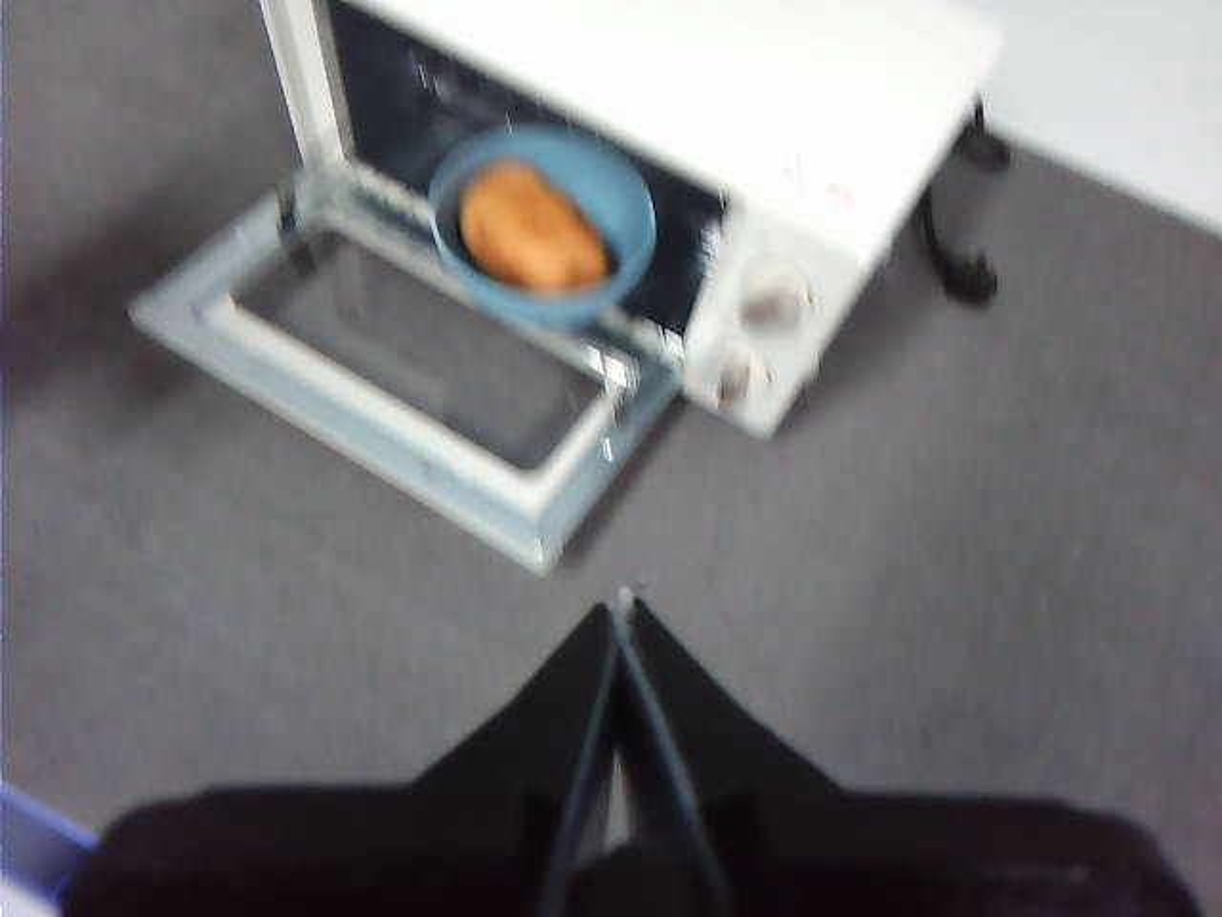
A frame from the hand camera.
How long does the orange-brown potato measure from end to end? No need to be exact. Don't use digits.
nine centimetres
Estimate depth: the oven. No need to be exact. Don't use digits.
forty-two centimetres
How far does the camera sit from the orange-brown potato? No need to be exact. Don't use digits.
forty-five centimetres
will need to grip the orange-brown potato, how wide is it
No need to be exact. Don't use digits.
six centimetres
